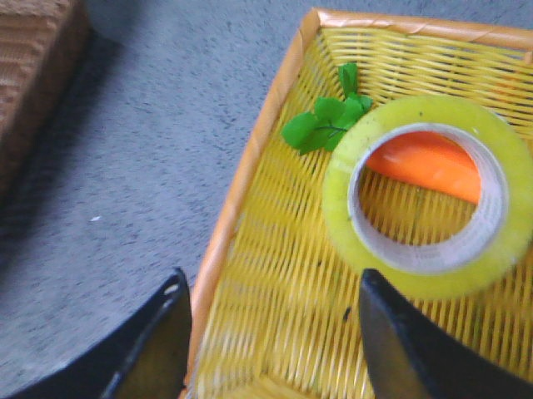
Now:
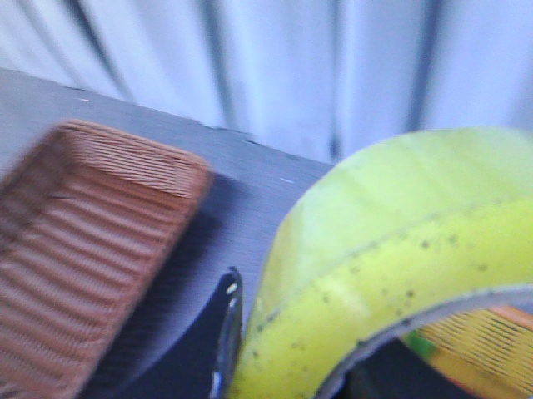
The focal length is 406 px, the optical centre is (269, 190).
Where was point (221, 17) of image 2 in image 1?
out of view
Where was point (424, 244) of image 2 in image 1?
moved
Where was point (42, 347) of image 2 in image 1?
out of view
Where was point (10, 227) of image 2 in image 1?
out of view
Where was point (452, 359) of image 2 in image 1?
hidden
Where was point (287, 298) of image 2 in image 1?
moved
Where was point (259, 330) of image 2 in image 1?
moved
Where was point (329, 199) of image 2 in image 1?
moved
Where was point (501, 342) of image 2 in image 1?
[464, 78]
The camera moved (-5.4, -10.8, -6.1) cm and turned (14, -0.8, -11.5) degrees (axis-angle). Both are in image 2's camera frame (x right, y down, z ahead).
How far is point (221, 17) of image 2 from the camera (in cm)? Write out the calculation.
Same point in image 1: out of view, so can't triangulate
Depth ≈ 44.9 cm
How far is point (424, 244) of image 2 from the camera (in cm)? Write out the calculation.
Same point in image 1: it moved, so can't triangulate
Depth ≈ 5.7 cm
